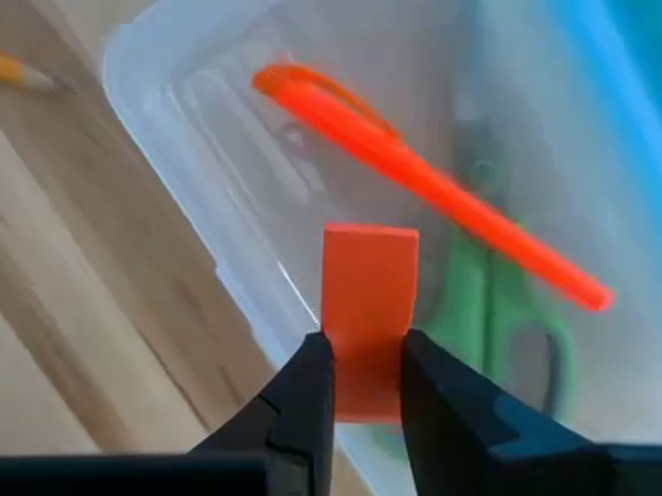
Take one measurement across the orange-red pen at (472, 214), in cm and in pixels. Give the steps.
Physical size: about 14.0 cm
Opposite edges: (267, 66), (605, 310)
Apparent size = sqrt((605 - 267)^2 + (310 - 66)^2) = 417 px
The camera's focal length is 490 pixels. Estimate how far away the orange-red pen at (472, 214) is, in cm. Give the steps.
Distance from the camera = focal length * physical size / apparent size = 490 * 14.0 / 417 = 16.5 cm
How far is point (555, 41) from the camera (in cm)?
16.0
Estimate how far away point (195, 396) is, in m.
0.20
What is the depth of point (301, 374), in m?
0.08
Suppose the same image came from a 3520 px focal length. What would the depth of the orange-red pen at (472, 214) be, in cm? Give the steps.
Distance from the camera = focal length * physical size / apparent size = 3520 * 14.0 / 417 = 118.2 cm
